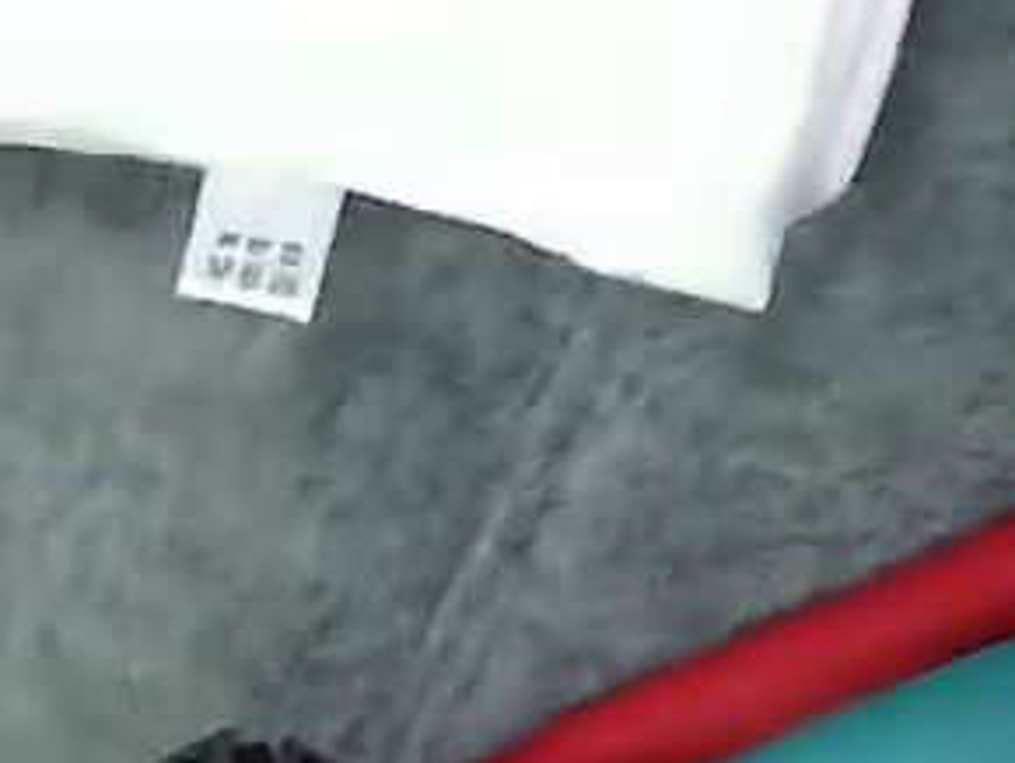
Query: What's the grasp width for the small sewn label (centimeters)?
Result: 1.6
Query: How far back from the lens is the small sewn label (centimeters)?
Result: 18.4
